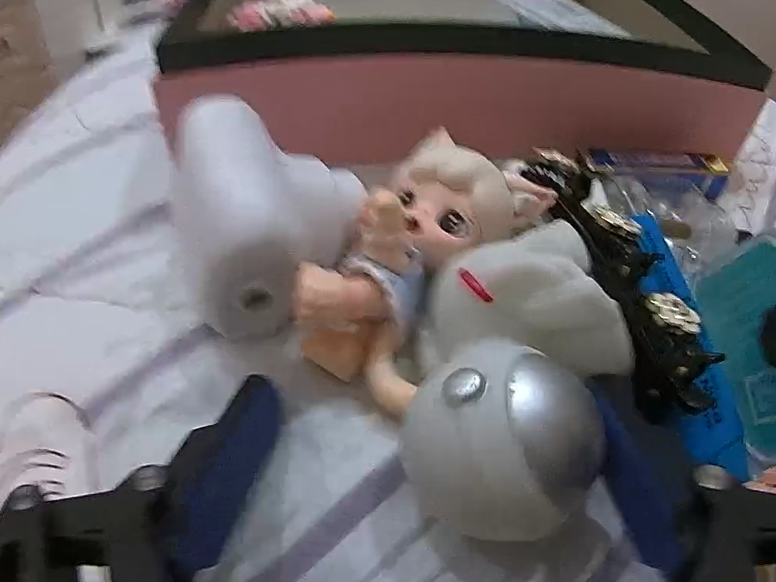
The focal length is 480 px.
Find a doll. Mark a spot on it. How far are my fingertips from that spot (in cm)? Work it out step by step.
Where the fingertips would meet: pixel (424, 377), depth ≈ 13.1 cm
Doll: pixel (447, 200), depth ≈ 12.8 cm
Forward = object depth − fingertip depth = 12.8 − 13.1 = -0.3 cm
Right of the fingertips ≈ 0.6 cm
Down from the fingertips ≈ -4.9 cm
Straight-line distance = √(forward² + right² + down²) = √((-0.3)² + 0.6² + (-4.9)²) = 4.9 cm
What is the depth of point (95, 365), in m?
0.114
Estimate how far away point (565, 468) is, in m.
0.078
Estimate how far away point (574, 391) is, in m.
0.086
